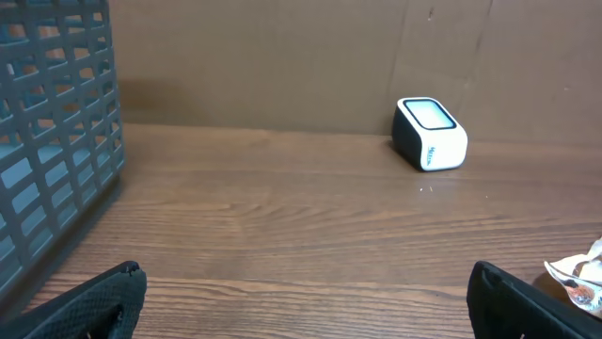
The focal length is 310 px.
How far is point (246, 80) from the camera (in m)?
0.589
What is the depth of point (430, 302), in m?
0.285
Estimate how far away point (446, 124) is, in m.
0.502
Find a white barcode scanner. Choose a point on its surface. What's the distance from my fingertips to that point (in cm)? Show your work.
Where the fingertips would meet: pixel (299, 278), depth: about 9.5 cm
White barcode scanner: pixel (429, 135), depth: about 48.2 cm
Forward = object depth - fingertip depth = 48.2 - 9.5 = 38.7 cm
Right of the fingertips: about 20.1 cm
Down from the fingertips: about -8.9 cm
Distance = sqrt(forward^2 + right^2 + down^2) = sqrt(38.7^2 + 20.1^2 + (-8.9)^2) = 44.5 cm
